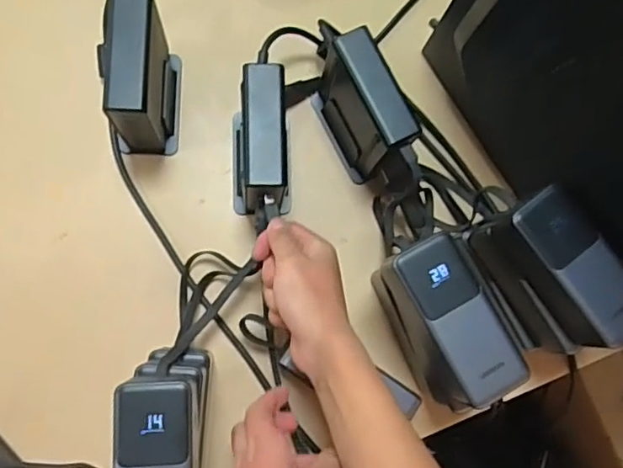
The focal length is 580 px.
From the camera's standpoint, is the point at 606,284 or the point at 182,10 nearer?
the point at 606,284

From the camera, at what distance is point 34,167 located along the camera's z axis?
1.945ft

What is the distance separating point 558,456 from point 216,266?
34.61 inches

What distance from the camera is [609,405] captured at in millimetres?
1368

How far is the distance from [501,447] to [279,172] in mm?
951

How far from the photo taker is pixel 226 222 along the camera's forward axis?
576mm

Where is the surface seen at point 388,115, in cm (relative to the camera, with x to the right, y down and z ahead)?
(6.5, -10.0, 49.1)

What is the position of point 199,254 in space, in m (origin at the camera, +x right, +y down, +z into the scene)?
(-0.107, 0.020, 0.559)

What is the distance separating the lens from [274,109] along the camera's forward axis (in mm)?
482

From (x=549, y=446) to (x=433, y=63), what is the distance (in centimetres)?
84.0

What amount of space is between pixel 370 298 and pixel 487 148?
201mm

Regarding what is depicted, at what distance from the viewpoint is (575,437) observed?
41.72 inches

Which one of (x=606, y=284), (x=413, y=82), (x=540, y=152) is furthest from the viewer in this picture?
(x=413, y=82)

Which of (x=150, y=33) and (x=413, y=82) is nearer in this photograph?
(x=150, y=33)

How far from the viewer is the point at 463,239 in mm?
557

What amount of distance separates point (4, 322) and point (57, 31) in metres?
0.304

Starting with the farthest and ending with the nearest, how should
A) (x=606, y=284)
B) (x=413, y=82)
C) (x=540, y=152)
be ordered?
1. (x=413, y=82)
2. (x=540, y=152)
3. (x=606, y=284)

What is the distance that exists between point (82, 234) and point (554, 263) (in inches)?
17.59

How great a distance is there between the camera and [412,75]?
2.042ft

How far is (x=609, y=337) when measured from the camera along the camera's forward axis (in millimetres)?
446

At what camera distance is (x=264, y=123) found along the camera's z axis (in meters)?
0.479

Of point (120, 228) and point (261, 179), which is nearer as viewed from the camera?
point (261, 179)

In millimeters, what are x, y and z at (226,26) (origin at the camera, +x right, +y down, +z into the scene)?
(-90, -217, 609)
